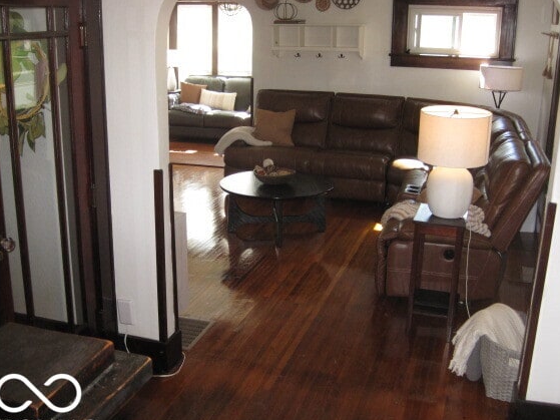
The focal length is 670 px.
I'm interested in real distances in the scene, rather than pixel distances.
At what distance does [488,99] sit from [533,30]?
805mm

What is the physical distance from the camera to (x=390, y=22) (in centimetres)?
733

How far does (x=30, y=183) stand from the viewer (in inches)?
117

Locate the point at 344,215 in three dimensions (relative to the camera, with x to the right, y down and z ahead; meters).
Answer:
(0.63, 0.05, 6.54)

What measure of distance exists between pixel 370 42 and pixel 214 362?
485 centimetres

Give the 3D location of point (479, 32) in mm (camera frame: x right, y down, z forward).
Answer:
(2108, -1874, 7137)

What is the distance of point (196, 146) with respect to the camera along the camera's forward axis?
960cm

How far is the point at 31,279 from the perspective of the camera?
2.97 metres

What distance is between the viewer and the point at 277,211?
5.58 m

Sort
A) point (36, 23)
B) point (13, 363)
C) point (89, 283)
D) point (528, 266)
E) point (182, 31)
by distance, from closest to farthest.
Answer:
point (13, 363) < point (36, 23) < point (89, 283) < point (528, 266) < point (182, 31)

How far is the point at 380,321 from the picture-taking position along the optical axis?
4.25 m

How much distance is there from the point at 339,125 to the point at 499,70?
175 centimetres

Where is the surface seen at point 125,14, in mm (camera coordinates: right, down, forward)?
(-720, -912, 3126)

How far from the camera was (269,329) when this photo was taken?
4.10 m

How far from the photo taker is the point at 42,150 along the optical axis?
301 centimetres

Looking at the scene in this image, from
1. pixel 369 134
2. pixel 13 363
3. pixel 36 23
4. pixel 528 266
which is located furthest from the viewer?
pixel 369 134

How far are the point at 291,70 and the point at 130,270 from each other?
487 centimetres

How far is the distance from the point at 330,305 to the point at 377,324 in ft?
1.28

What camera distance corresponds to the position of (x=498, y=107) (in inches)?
272

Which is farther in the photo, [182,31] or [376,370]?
[182,31]

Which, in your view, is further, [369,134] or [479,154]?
[369,134]

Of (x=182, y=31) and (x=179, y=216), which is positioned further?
(x=182, y=31)

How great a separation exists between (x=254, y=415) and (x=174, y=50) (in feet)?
28.0
